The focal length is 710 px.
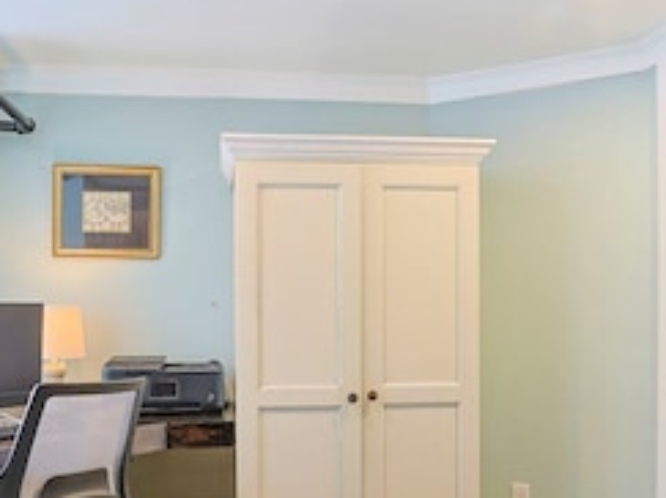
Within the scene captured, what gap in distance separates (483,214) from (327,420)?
1.18m

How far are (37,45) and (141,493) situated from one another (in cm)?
192

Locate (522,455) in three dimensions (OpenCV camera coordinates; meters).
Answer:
(0.80, 0.90, 3.02)

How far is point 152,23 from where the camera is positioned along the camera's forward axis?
8.59 feet

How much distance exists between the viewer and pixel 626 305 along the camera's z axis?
9.40 ft

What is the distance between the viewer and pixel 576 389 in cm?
294

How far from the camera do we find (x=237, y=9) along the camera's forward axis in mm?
2524

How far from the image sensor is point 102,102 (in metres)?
3.12

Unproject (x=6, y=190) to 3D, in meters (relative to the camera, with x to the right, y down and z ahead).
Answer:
(-1.42, -0.25, 3.03)

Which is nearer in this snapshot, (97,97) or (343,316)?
(343,316)

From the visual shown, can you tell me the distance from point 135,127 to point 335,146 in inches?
40.0

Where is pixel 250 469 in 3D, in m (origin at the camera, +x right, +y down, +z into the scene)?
(-0.31, 0.83, 2.56)

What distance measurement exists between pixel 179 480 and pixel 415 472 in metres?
1.07

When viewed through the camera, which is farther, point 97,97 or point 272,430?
point 97,97

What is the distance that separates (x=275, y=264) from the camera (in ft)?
8.62

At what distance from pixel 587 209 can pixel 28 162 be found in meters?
2.38

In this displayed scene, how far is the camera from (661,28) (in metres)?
2.76

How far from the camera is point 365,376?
2.65m

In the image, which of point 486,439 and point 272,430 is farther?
point 486,439

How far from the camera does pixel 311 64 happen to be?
308 cm

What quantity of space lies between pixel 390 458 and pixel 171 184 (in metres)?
1.51
